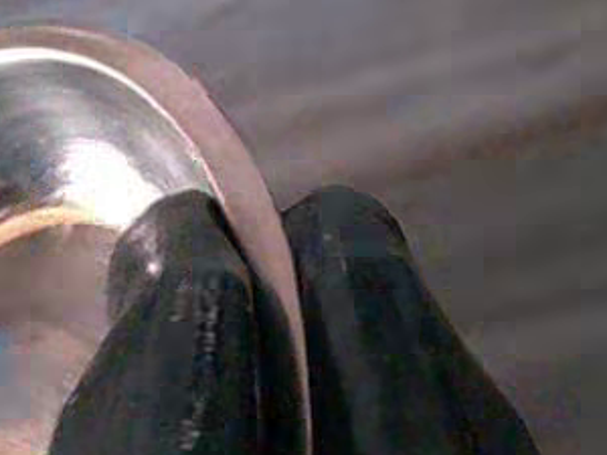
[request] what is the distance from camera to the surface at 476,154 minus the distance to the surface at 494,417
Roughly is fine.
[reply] 7 cm
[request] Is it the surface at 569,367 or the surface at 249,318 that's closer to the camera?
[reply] The surface at 249,318
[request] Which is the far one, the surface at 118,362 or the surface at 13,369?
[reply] The surface at 13,369
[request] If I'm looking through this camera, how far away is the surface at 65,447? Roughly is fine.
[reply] 6 cm
